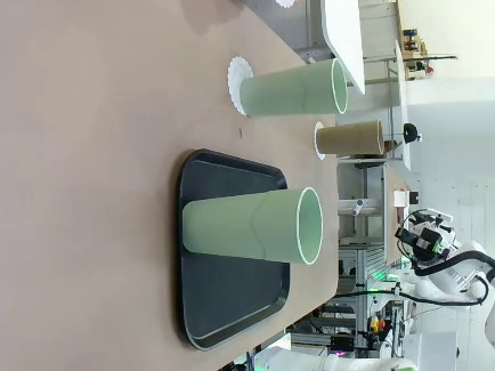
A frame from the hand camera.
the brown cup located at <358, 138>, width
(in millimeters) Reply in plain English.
For the brown cup located at <358, 138>, the width is 73mm.
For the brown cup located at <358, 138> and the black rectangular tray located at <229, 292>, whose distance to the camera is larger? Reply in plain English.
Ranking the brown cup located at <358, 138> and the black rectangular tray located at <229, 292> by depth, the farther comes out as the brown cup.
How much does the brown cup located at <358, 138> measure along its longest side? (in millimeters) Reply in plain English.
Measured along its longest side, the brown cup located at <358, 138> is about 164mm.
